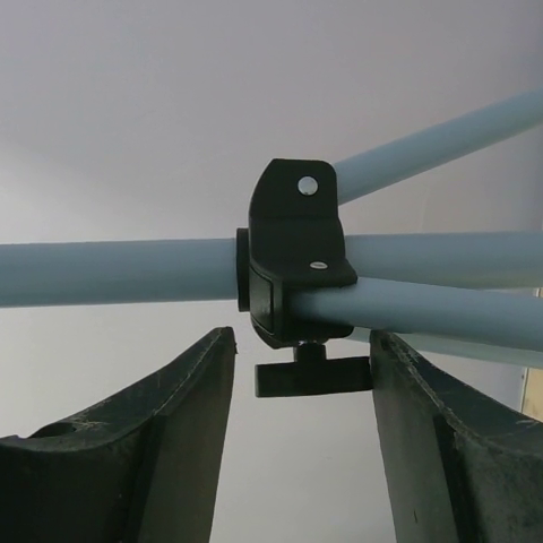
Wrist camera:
The black clamp at <292, 257> is located four centimetres from the end effector's fingertips.
